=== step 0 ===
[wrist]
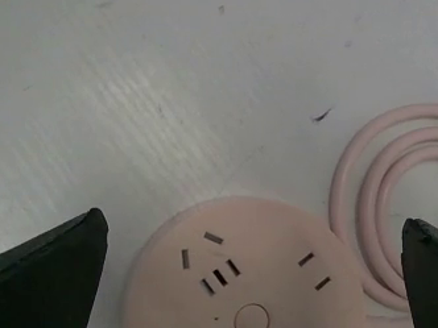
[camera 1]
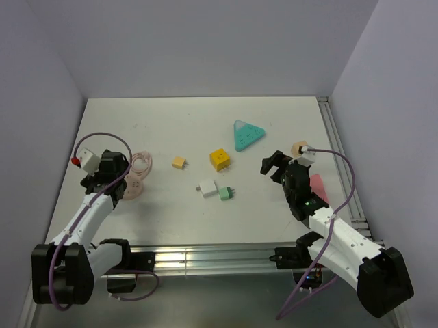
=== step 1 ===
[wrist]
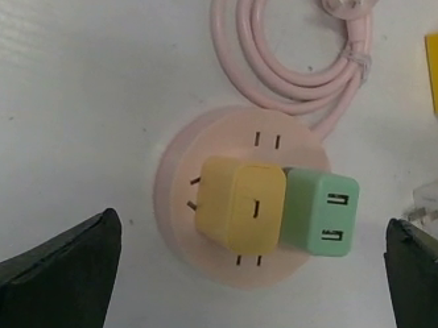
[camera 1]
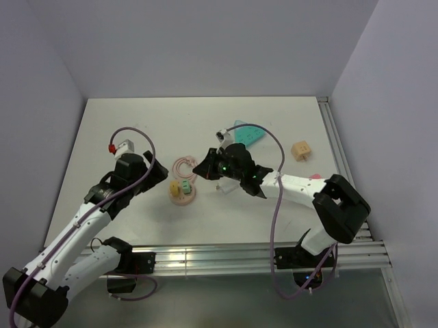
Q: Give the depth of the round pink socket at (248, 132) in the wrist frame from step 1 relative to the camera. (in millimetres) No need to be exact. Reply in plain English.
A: In camera coordinates, the round pink socket at (248, 132) in the wrist frame from step 1 has a depth of 277 mm.
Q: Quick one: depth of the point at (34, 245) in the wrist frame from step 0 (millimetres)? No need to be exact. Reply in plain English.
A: Looking through the camera, the point at (34, 245) in the wrist frame from step 0 is about 121 mm away.
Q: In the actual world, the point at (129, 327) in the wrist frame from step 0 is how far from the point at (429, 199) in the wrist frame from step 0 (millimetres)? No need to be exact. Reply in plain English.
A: The estimated distance from the point at (429, 199) in the wrist frame from step 0 to the point at (129, 327) in the wrist frame from step 0 is 158 mm.
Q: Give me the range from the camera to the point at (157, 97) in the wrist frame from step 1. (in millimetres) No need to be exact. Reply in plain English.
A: Along the camera's viewing axis, the point at (157, 97) in the wrist frame from step 1 is 285 mm out.
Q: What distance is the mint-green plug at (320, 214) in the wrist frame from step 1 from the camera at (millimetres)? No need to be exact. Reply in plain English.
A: The camera sees the mint-green plug at (320, 214) in the wrist frame from step 1 at a depth of 246 mm.
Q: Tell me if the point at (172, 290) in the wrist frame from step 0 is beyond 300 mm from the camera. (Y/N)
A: N.
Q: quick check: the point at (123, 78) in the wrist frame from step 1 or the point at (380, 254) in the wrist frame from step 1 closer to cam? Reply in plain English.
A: The point at (123, 78) in the wrist frame from step 1 and the point at (380, 254) in the wrist frame from step 1 differ in depth, and the closer of them is the point at (123, 78) in the wrist frame from step 1.
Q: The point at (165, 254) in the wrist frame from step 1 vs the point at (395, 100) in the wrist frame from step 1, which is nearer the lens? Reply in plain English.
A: Between the point at (165, 254) in the wrist frame from step 1 and the point at (395, 100) in the wrist frame from step 1, the one closer to the camera is the point at (165, 254) in the wrist frame from step 1.
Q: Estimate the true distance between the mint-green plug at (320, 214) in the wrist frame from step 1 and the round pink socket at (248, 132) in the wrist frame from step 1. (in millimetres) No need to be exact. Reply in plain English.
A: In the real scene, the mint-green plug at (320, 214) in the wrist frame from step 1 and the round pink socket at (248, 132) in the wrist frame from step 1 are separated by 62 mm, point to point.
